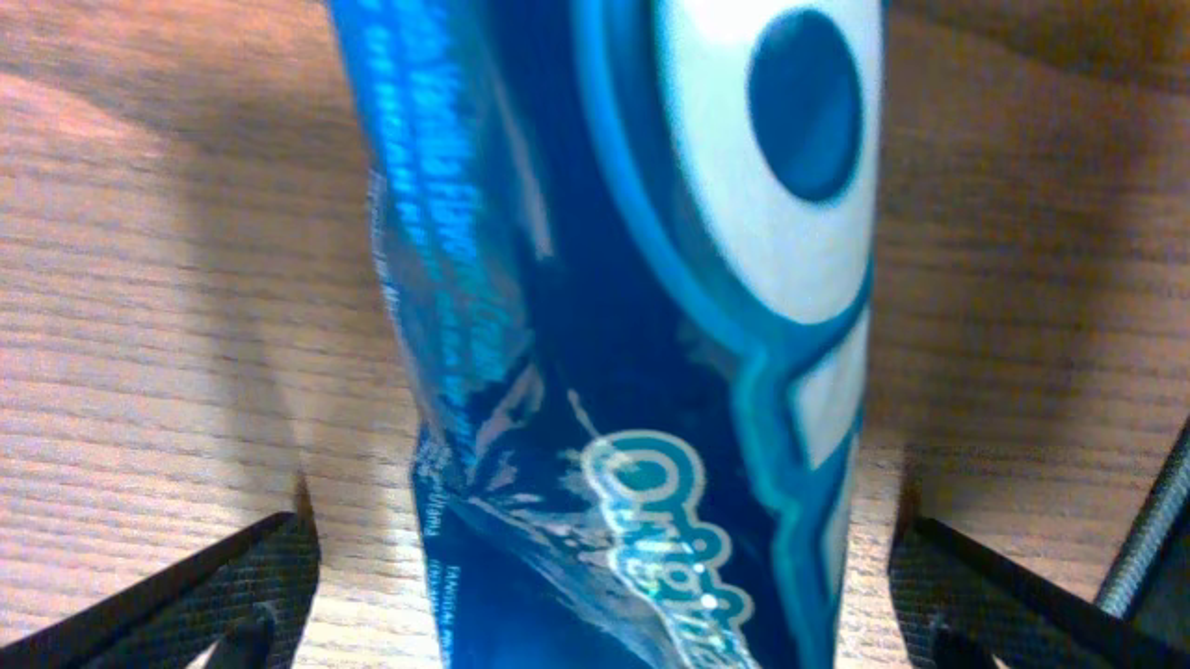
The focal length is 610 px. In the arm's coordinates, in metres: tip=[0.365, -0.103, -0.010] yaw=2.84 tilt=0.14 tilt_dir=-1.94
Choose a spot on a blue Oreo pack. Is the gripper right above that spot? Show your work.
Blue Oreo pack: at (621, 142)
Where the gripper would land: (593, 545)
Error right in the image ≈ 0.001 m
Error up in the image ≈ 0.062 m
Image right, in the arm's axes = (cos(yaw), sin(yaw)) = (cos(2.84), sin(2.84)) = (-0.955, 0.297)
Image up, in the arm's axes = (-sin(yaw), cos(yaw)) = (-0.297, -0.955)
Move = error right × image right + error up × image up = 0.001 × (-0.955, 0.297) + 0.062 × (-0.297, -0.955) = (-0.019, -0.059) m
Goal = tip + move = (0.365, -0.103) + (-0.019, -0.059) = (0.346, -0.162) m
Distance to move = √((-0.019)² + (-0.059)²) = 0.062 m
Lined up (within 0.02 m)? 0.062 ≥ 0.02, so no
